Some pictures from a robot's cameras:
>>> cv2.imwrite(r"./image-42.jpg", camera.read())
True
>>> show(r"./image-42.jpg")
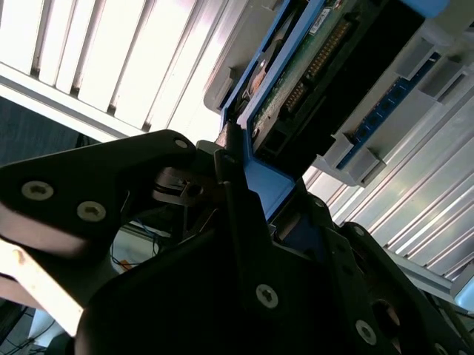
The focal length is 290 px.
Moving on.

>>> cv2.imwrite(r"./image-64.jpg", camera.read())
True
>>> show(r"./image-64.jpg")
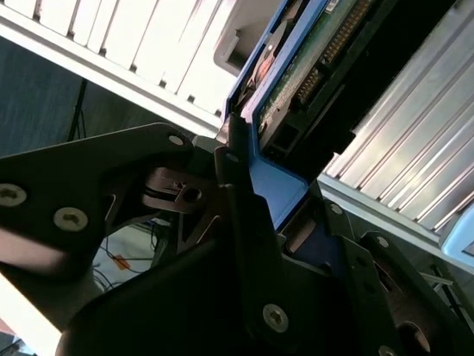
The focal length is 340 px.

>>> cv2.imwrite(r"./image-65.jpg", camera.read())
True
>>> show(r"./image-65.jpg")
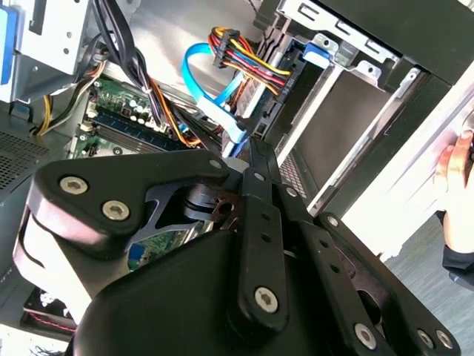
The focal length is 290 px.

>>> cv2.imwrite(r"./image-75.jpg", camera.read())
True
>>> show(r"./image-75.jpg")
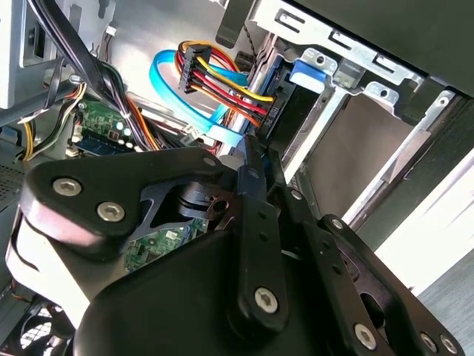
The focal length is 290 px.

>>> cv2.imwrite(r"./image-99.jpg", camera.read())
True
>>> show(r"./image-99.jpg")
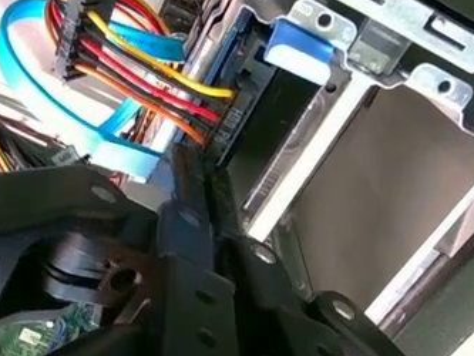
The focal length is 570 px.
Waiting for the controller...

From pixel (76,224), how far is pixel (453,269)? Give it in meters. 0.108 meters.
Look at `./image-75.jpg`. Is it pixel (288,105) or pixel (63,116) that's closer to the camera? Pixel (288,105).
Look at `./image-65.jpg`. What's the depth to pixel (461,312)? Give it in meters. 1.938 meters.
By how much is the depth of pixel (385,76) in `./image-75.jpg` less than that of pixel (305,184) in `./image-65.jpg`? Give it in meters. 0.169 meters.
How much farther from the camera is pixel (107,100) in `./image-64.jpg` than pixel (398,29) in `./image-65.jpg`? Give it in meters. 1.104 meters.
